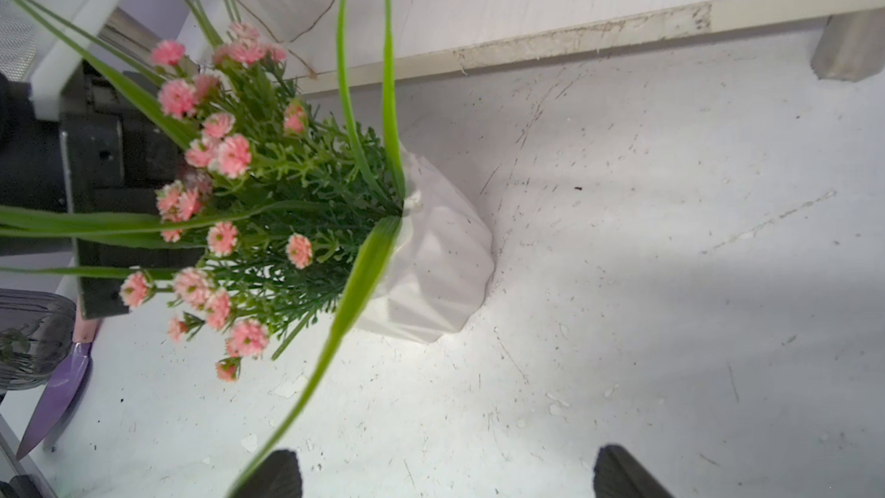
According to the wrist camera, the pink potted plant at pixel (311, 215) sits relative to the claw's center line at 3.8 cm up.
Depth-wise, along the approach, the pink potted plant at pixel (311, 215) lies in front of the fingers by 5.5 cm.
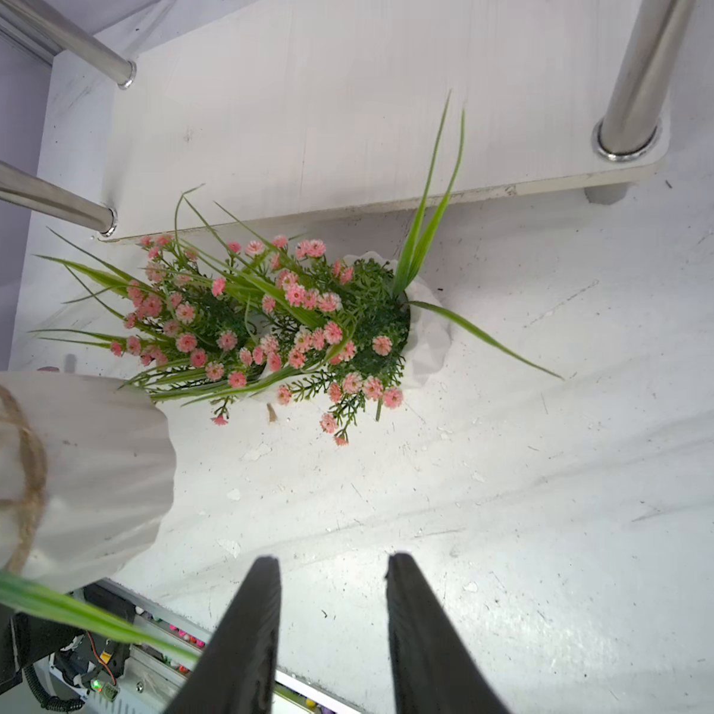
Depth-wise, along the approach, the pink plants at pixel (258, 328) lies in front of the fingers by 15.7 cm.
